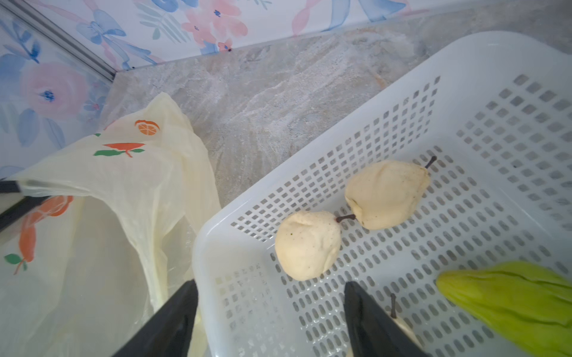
(1) How far to go forward till I'm level with the white perforated basket at pixel [340, 139]?
Solution: 13.9 centimetres
(2) Are the gripper and the white perforated basket at pixel [340, 139] aligned to within 3.2 centimetres?
Solution: No
